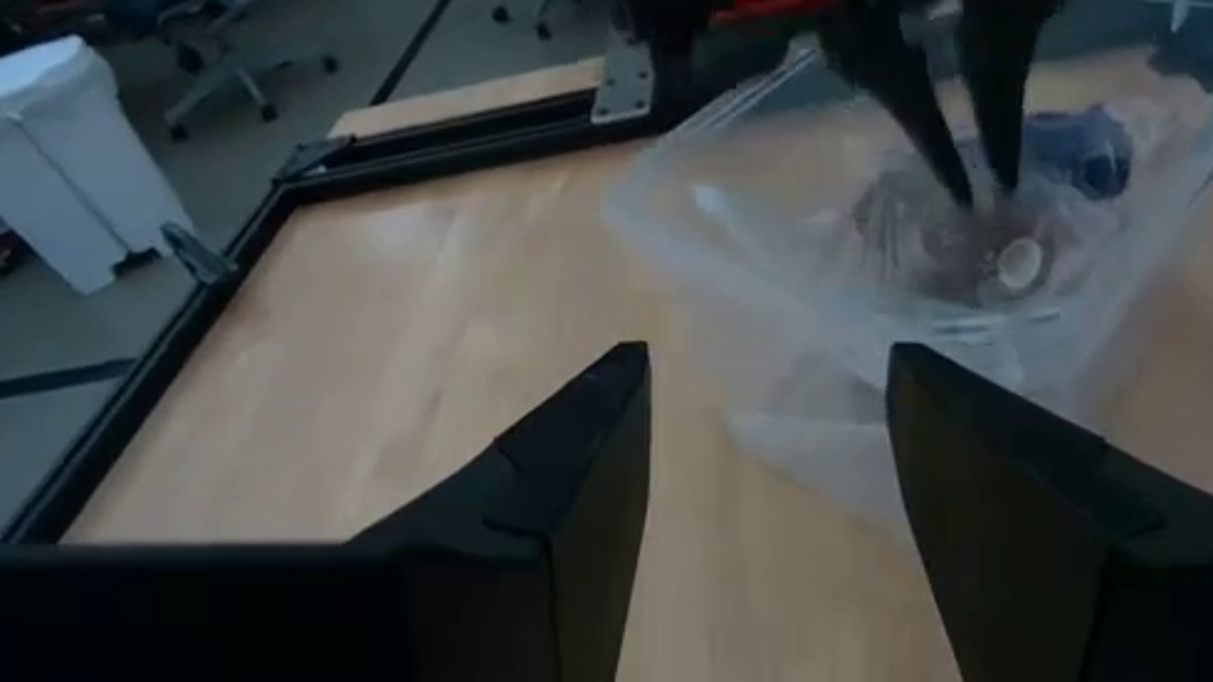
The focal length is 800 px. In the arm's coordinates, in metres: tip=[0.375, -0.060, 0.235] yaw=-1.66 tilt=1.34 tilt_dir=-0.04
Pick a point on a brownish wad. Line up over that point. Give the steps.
Brownish wad: pixel (917, 223)
Going straight down, the gripper lands: below the picture
Gap right in the picture ≈ 0.059 m
Gap up in the picture ≈ 0.206 m
Picture right, in the arm's axes = (cos(yaw), sin(yaw)) = (cos(-1.66), sin(-1.66)) = (-0.089, -0.996)
Picture up, in the arm's axes = (-sin(yaw), cos(yaw)) = (0.996, -0.089)
Move = gap right · picture right + gap up · picture up = 0.059 · (-0.089, -0.996) + 0.206 · (0.996, -0.089) = (0.200, -0.077) m
Goal = tip + move = (0.375, -0.060) + (0.200, -0.077) = (0.575, -0.137) m
Length of the move = √(0.200² + (-0.077)²) = 0.214 m
Lined up before moving (within 0.02 m)? 0.214 ≥ 0.02, so no
